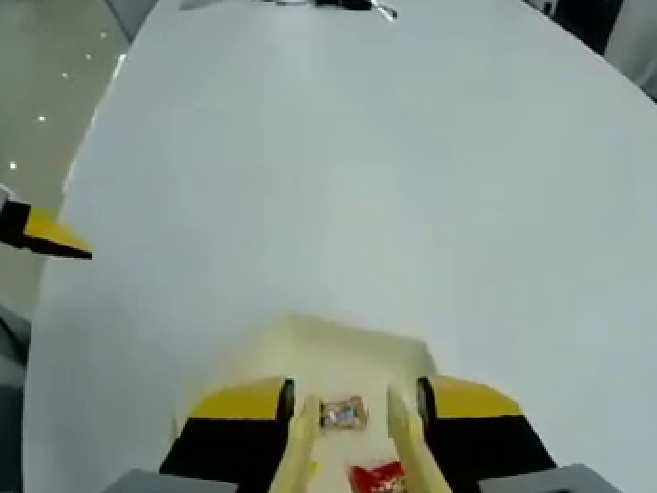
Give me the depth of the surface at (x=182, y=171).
45.9 cm

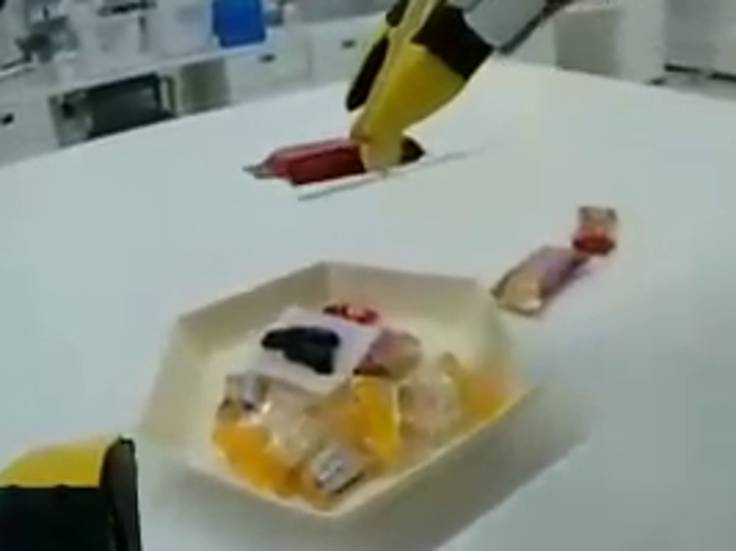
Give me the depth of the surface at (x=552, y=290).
40.8 cm

